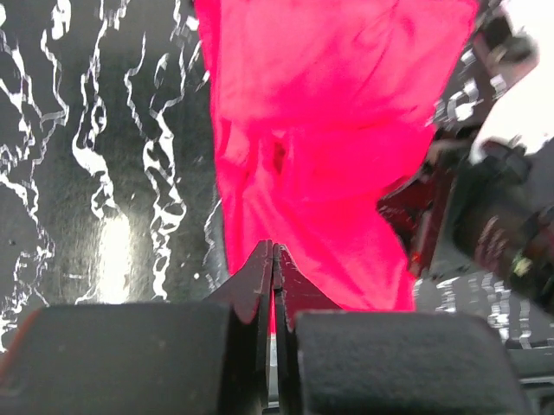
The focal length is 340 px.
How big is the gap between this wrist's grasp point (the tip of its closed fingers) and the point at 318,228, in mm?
154

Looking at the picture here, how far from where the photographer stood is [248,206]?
0.28 m

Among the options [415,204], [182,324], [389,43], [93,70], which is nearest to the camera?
[182,324]

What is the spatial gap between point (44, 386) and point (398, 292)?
32.1 cm

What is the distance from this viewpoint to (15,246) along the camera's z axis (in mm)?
260

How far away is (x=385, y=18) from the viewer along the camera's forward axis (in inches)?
12.36

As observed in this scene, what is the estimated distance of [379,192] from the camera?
1.006 feet

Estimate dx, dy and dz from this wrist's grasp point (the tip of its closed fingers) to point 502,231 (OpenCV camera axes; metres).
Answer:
(0.112, -0.009, 0.015)

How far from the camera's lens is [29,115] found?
0.869 feet

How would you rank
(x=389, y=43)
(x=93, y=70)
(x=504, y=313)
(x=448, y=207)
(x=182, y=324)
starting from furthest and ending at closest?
(x=504, y=313) > (x=389, y=43) > (x=93, y=70) > (x=448, y=207) > (x=182, y=324)

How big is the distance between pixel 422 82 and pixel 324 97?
10.8 centimetres

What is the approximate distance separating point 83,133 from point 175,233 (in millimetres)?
110

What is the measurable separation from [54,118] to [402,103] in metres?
0.31

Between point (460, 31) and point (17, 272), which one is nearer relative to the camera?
point (17, 272)

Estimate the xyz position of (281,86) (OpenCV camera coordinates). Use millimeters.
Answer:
(3, -109, 295)

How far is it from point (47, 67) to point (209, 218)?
0.18 metres

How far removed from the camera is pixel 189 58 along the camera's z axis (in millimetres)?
295

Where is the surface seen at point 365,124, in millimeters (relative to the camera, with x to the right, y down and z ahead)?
(83, -82, 321)

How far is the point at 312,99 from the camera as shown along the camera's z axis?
0.986ft

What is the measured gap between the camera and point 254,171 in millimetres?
280

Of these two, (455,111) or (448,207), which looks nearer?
(448,207)

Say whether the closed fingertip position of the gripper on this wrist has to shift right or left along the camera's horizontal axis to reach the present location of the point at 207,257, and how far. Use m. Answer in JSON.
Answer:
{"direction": "left", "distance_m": 0.060}

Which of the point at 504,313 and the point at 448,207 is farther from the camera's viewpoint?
the point at 504,313

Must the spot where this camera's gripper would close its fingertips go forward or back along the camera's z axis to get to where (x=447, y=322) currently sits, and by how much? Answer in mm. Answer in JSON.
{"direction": "back", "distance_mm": 115}

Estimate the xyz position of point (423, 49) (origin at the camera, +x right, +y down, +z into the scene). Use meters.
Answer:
(0.141, -0.157, 0.325)

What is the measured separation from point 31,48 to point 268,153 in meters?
0.21

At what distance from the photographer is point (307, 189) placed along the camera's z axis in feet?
0.94
